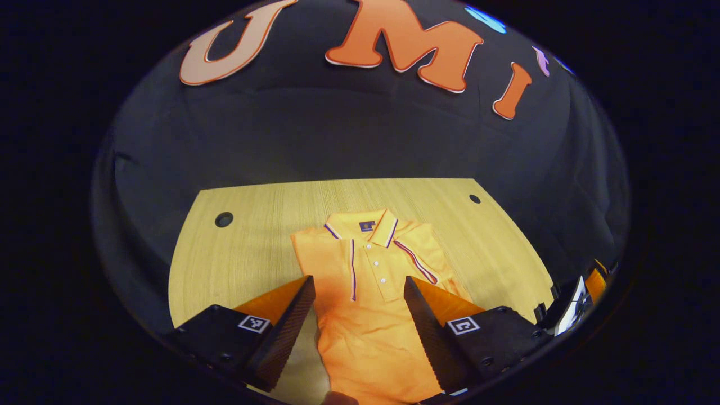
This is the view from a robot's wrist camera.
Question: Farther one, the orange polo shirt at pixel <371, 292> or the spot at <477, 110>?
Answer: the spot at <477, 110>

Question: Farther one, the spot at <431, 97> or the spot at <252, 172>?
Answer: the spot at <252, 172>

Question: Farther one, the spot at <229, 251> or the spot at <512, 172>?
Answer: the spot at <512, 172>

